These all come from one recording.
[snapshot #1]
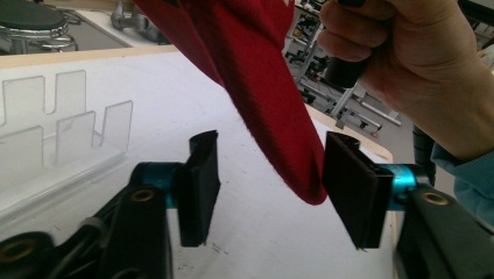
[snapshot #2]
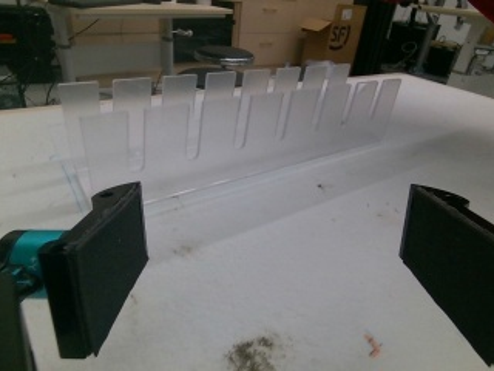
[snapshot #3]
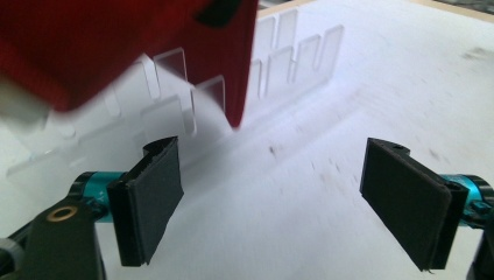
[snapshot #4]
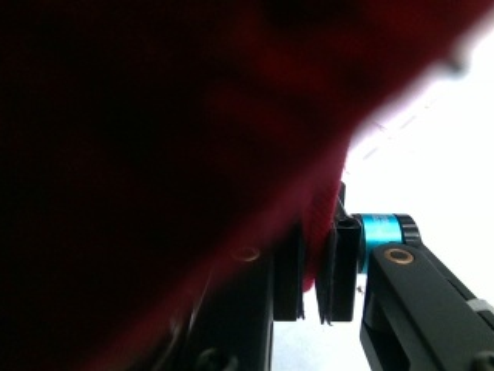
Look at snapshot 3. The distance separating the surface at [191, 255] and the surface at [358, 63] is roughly 0.311 m.
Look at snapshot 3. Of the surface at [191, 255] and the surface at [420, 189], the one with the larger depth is the surface at [191, 255].
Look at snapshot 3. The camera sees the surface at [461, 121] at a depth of 0.252 m.
